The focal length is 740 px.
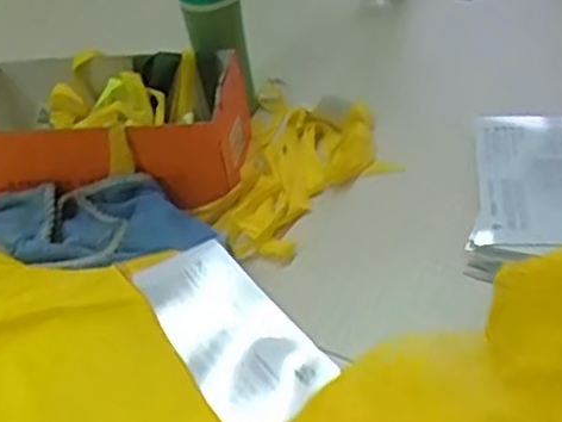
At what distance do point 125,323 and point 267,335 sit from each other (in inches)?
4.95

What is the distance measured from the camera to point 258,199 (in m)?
0.803

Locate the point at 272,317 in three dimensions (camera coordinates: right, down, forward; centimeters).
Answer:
(-0.8, 9.7, 67.0)

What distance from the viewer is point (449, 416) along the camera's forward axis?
1.621 ft

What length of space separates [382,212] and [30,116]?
1.481 ft

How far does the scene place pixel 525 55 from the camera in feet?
3.481

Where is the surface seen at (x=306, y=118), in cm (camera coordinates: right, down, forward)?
(3.0, -10.9, 87.3)

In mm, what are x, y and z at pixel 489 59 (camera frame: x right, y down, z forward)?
(320, -232, 1129)

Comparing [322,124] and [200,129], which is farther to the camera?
[322,124]

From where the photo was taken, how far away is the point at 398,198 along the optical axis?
80.1cm

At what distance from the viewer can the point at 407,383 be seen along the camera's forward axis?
554 millimetres

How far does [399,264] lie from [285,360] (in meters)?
0.163

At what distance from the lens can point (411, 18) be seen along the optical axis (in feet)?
3.845

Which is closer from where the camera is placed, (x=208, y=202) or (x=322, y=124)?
(x=208, y=202)

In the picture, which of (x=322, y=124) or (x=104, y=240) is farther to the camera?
(x=322, y=124)

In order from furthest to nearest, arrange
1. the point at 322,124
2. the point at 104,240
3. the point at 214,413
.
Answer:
1. the point at 322,124
2. the point at 104,240
3. the point at 214,413

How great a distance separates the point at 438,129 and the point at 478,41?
0.266 meters

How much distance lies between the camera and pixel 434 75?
1246 millimetres

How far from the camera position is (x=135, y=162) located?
0.773 meters

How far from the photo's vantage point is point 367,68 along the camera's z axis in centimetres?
135.6

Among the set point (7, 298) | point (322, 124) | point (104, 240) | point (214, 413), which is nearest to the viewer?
point (214, 413)

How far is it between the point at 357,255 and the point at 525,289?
0.242m

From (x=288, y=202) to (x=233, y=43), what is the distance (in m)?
0.211
